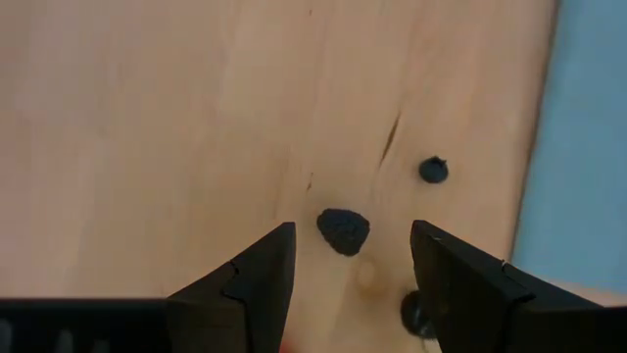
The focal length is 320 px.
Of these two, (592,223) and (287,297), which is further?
(592,223)

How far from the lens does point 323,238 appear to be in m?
0.20

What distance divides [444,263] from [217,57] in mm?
167

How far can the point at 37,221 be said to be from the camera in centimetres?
17.3

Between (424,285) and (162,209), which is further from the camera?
(162,209)

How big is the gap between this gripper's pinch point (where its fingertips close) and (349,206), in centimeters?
8.8

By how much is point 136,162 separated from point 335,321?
15.2cm

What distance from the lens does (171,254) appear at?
18.3 cm

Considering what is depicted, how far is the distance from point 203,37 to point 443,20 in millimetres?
150

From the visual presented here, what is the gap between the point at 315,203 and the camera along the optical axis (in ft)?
0.64

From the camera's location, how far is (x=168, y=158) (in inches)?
7.16

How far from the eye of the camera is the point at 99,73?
6.91 inches

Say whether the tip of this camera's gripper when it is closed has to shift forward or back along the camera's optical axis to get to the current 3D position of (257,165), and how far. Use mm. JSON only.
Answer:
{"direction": "forward", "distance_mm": 79}

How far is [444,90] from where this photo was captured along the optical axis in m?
0.20

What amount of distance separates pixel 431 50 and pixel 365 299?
164 mm

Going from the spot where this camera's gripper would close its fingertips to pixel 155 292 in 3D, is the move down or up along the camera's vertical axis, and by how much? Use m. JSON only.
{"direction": "down", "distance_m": 0.047}

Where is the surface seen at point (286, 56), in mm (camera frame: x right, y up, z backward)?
(-18, 74, -190)

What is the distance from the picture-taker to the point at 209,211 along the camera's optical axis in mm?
186

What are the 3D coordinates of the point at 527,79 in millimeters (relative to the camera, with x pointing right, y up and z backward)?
(142, 67, -211)

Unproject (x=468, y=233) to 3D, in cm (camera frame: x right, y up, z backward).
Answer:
(10.0, -3.6, -20.8)

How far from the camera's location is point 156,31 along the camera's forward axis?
0.18 meters

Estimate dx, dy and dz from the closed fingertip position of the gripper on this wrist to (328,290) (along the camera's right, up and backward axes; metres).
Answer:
(-0.003, -0.050, -0.087)

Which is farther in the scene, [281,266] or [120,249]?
[120,249]

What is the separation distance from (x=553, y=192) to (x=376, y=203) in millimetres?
115

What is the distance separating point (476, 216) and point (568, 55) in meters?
0.12
